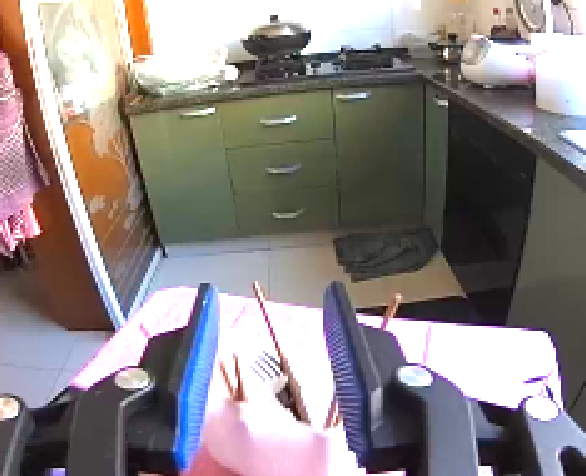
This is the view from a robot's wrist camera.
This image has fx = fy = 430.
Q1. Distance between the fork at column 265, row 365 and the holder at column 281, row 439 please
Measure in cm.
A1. About 6 cm

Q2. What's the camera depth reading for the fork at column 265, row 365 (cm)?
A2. About 33 cm

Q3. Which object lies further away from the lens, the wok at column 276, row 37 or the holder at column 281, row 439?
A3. The wok

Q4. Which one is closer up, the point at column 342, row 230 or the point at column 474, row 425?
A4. The point at column 474, row 425

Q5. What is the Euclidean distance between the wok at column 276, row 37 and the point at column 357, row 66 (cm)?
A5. About 38 cm

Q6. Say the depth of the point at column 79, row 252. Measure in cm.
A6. About 140 cm

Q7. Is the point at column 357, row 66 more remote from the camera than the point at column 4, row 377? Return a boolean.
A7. True

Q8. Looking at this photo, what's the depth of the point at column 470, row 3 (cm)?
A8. About 187 cm

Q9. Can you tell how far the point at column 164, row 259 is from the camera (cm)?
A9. About 208 cm

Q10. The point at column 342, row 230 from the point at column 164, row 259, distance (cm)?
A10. About 89 cm

